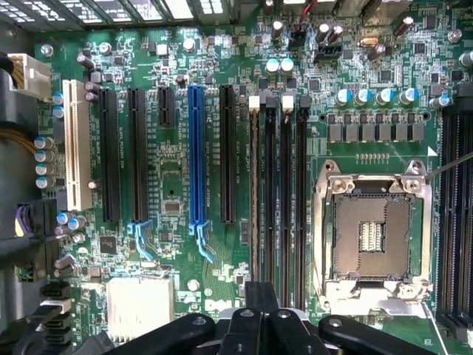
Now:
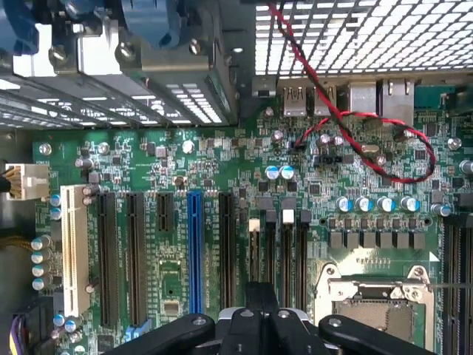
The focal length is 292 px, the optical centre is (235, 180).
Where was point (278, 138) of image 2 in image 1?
[278, 30]
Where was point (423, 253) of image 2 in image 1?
[421, 148]
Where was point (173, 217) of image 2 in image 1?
[174, 115]
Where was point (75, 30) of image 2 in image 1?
out of view
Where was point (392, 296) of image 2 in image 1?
[391, 190]
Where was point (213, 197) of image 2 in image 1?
[214, 95]
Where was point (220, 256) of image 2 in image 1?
[221, 153]
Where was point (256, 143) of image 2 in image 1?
[256, 40]
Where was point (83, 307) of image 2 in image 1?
[86, 204]
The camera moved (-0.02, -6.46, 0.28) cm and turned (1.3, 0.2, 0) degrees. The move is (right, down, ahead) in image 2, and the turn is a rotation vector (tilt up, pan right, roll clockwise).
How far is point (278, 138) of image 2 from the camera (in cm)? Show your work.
Match in image 1: (278, 30)
Lens distortion: small
Corrected for the turn = (278, 30) rotated by (-1.3, -0.2, 0) degrees = (276, 38)
Parallax in y = 38 - 138 = -100 px
Pixels from centre = 38 - 180 = -142 px
Depth = (focal length * move down - pixels from centre * move ahead) / parallax = (292 * (-6.46) - (-142) * 0.28) / (-100) = (-1886.32 - (-39.76)) / (-100) = -1846.56 / (-100) = 18.5 cm
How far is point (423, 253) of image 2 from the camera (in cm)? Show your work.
Match in image 1: (421, 148)
Lens distortion: small
Corrected for the turn = (421, 148) rotated by (-1.3, -0.2, 0) degrees = (419, 155)
Parallax in y = 155 - 253 = -98 px
Pixels from centre = 155 - 180 = -25 px
Depth = (focal length * move down - pixels from centre * move ahead) / parallax = (292 * (-6.46) - (-25) * 0.28) / (-98) = (-1886.32 - (-7)) / (-98) = -1879.32 / (-98) = 19.2 cm
